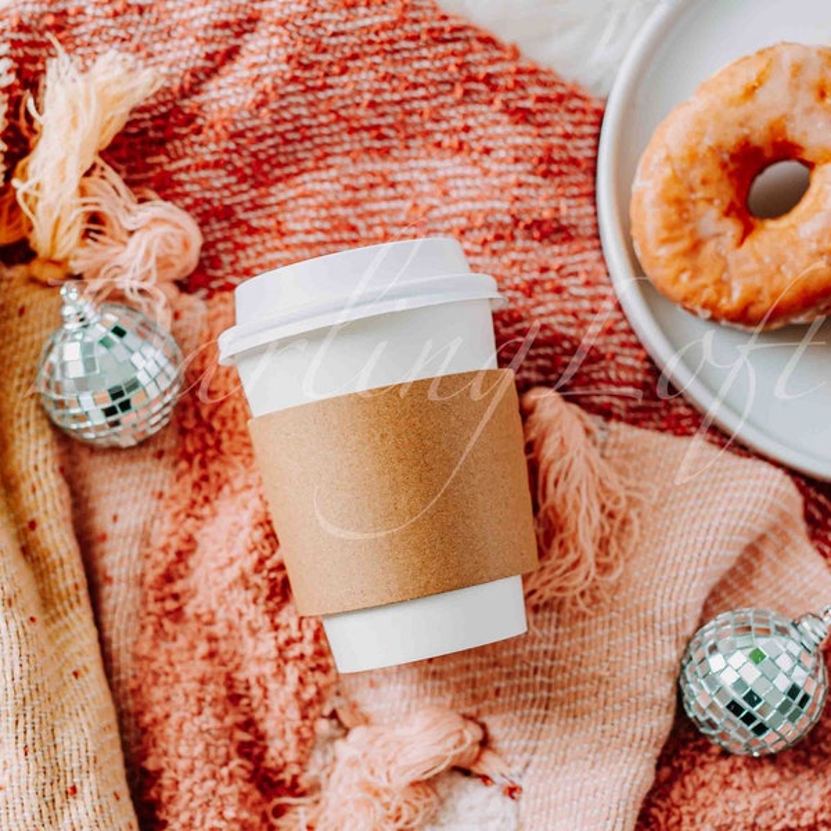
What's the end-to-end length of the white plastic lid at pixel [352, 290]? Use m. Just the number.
0.084
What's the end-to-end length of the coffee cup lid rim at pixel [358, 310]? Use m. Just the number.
0.085
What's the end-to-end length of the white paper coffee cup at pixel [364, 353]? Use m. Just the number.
0.126
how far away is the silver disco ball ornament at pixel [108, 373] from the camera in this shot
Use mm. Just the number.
515
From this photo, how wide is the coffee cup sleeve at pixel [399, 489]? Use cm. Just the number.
7.9
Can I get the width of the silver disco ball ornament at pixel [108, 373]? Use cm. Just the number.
4.9
